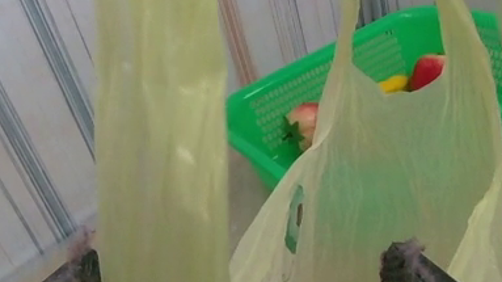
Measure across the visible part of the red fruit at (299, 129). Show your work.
Real span ≈ 4.9 cm
Edges: (297, 144), (303, 104)
Apparent span = √((303 − 297)² + (144 − 104)²) = 40 px
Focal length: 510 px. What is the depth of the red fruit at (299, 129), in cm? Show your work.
Depth = focal length × real span ÷ apparent span = 510 × 4.9 ÷ 40 = 62.5 cm
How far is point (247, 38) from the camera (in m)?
0.806
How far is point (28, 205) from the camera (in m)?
0.619
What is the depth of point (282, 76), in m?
0.643
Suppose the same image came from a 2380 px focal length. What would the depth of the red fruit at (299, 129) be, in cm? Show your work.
Depth = focal length × real span ÷ apparent span = 2380 × 4.9 ÷ 40 = 291.6 cm
